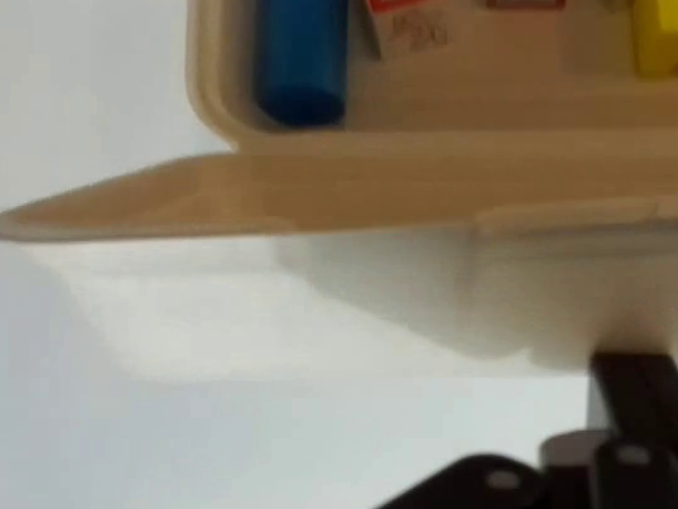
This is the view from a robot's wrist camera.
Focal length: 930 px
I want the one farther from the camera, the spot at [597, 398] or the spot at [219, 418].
The spot at [219, 418]
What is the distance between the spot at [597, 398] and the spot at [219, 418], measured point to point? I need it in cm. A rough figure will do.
19 centimetres
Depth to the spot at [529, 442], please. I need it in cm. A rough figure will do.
30 centimetres
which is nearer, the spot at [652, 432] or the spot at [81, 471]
The spot at [652, 432]
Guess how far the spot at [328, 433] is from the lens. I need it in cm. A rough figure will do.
31 centimetres
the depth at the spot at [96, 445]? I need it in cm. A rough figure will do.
32 centimetres
